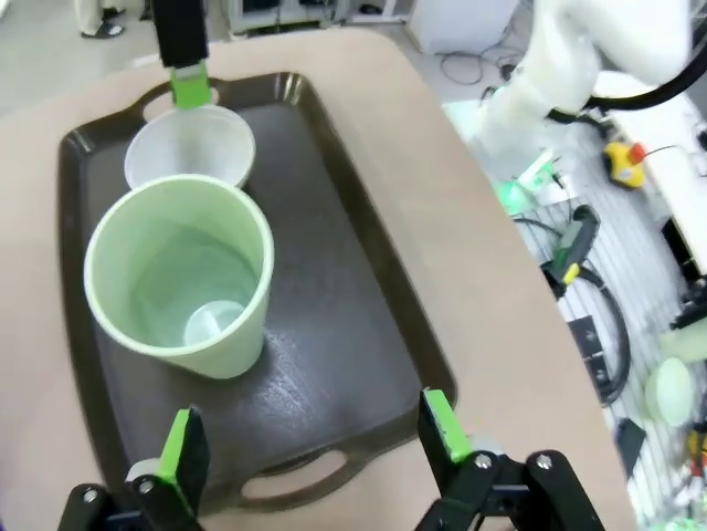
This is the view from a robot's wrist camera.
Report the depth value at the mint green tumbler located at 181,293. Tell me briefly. 27.9 cm or so.
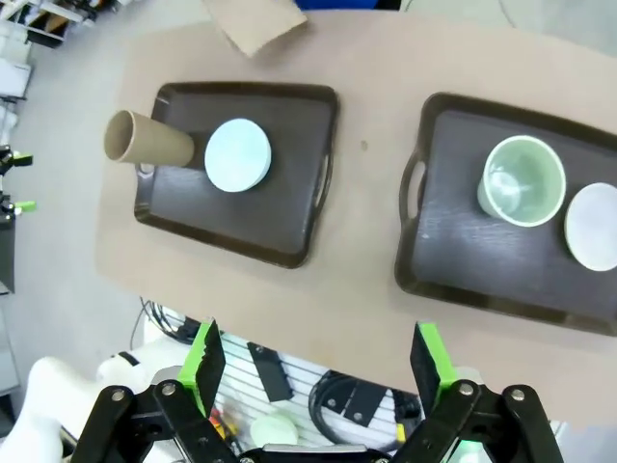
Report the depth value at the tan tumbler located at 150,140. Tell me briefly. 49.8 cm or so.
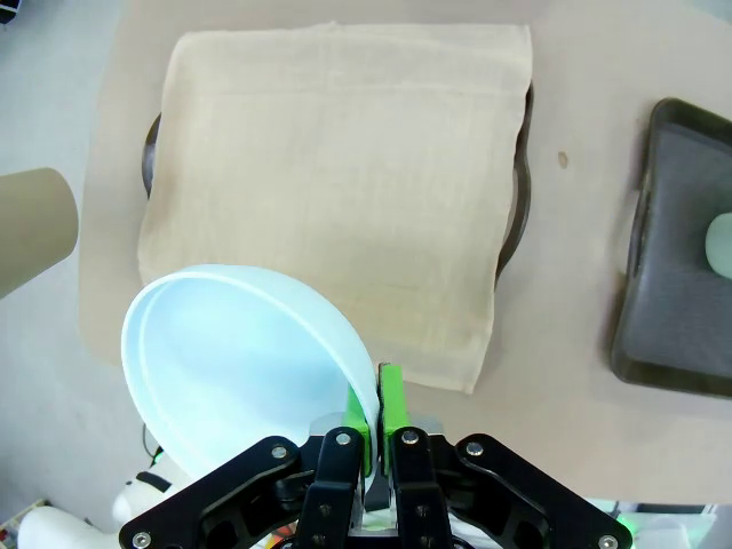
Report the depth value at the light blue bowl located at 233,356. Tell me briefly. 16.5 cm or so.
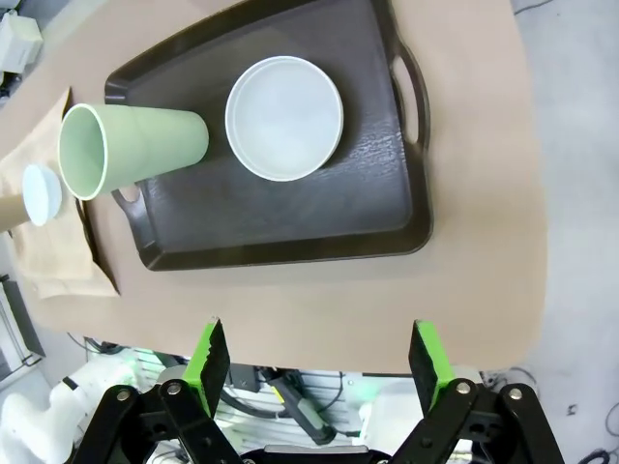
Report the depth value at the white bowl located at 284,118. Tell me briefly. 34.5 cm or so.
